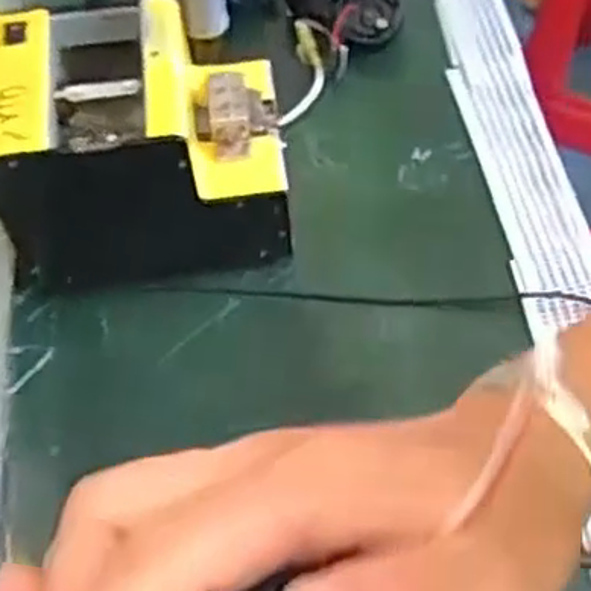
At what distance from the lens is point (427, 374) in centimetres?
67.1

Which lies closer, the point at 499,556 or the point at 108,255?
the point at 499,556

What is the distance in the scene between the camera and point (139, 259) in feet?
2.257

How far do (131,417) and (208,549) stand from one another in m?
0.491

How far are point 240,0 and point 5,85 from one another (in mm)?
276

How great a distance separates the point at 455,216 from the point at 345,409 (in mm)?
159

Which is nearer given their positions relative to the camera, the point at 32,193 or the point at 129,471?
the point at 129,471

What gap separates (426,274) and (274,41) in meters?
0.255

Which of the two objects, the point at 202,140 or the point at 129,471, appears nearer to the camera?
the point at 129,471

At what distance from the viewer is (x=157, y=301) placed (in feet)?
2.259

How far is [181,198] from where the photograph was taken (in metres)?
0.681

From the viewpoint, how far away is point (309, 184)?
2.371ft

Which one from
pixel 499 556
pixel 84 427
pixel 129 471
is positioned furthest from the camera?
pixel 84 427

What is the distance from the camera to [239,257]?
27.27 inches

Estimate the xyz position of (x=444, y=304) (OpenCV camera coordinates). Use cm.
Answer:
(10.4, 0.6, 67.0)

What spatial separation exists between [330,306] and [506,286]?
12.3 centimetres

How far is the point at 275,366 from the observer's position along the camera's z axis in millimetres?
676

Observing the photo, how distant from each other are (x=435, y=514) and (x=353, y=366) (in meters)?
0.484

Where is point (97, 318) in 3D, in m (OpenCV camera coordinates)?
(-0.134, 0.015, 0.684)

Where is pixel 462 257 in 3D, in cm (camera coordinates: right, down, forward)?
(11.8, -2.7, 67.9)

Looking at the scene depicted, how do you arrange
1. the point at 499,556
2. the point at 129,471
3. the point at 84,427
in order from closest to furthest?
the point at 499,556 → the point at 129,471 → the point at 84,427

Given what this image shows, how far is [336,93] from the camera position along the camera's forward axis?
2.607 ft

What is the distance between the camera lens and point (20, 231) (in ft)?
2.205
